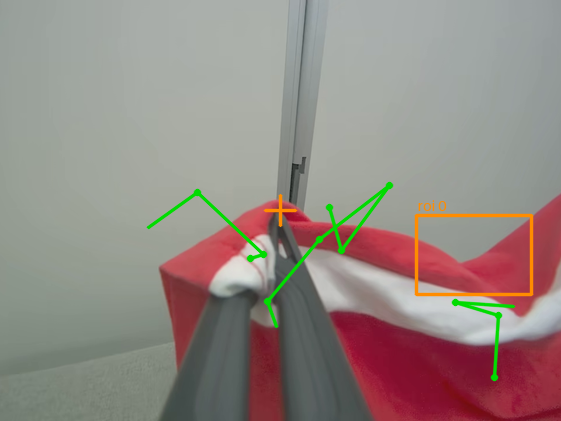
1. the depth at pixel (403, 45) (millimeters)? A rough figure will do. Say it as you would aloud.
five hundred twenty-six millimetres
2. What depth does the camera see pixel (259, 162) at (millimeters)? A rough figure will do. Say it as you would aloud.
five hundred twenty-three millimetres
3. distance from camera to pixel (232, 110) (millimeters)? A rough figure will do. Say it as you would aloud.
four hundred seventy millimetres
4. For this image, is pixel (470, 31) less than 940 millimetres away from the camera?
yes
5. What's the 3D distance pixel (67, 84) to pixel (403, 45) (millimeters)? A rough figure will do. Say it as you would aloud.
five hundred sixty-five millimetres
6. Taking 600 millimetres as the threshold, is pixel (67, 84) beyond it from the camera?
no
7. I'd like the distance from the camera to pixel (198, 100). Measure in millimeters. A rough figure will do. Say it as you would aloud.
four hundred forty-seven millimetres
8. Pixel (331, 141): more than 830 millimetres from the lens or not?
no
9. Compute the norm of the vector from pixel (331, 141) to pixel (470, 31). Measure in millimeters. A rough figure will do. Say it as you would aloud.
three hundred fifty-eight millimetres
